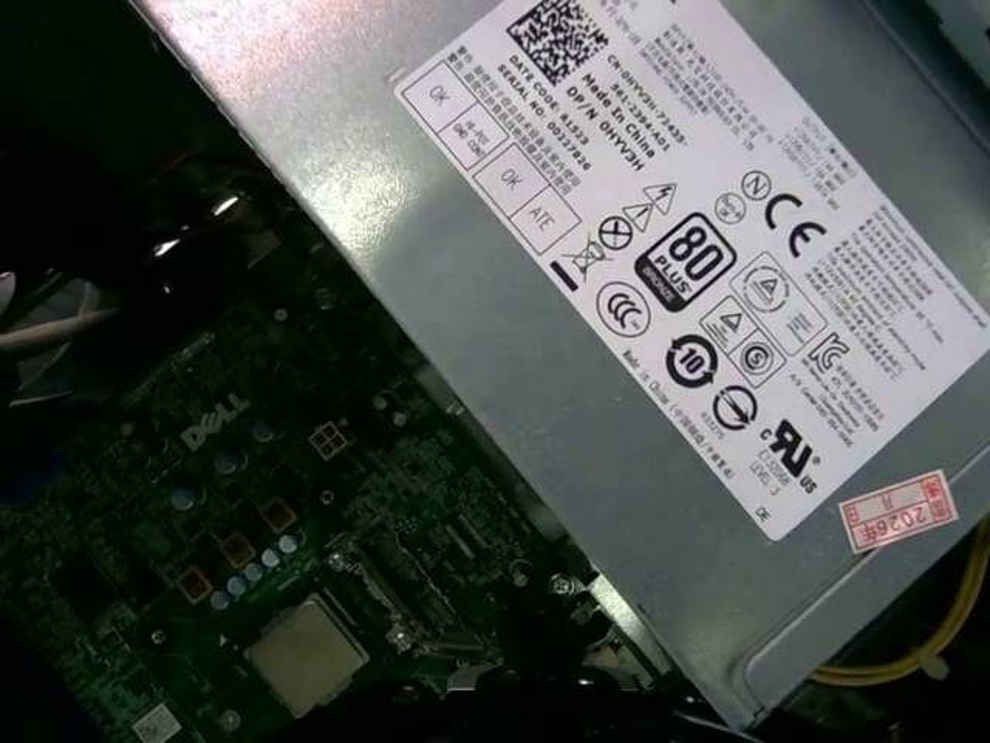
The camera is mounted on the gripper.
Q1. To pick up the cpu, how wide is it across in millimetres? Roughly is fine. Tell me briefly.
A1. Just about 32 millimeters.

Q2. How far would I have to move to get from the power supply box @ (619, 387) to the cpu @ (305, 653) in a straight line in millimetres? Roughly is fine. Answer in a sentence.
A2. I get 178 millimeters.

